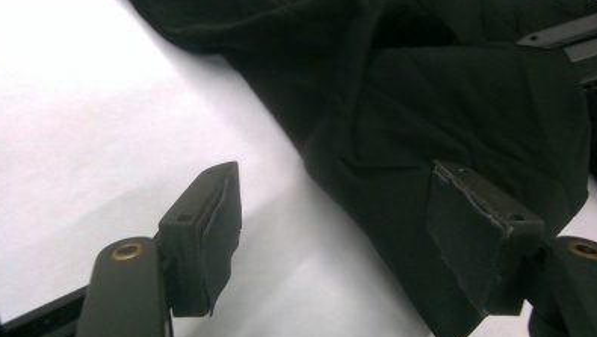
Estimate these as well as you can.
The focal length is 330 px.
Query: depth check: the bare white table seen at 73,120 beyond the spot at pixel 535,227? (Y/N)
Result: Y
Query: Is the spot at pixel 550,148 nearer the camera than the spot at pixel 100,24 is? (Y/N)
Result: Y
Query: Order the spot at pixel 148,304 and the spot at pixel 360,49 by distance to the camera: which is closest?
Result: the spot at pixel 148,304
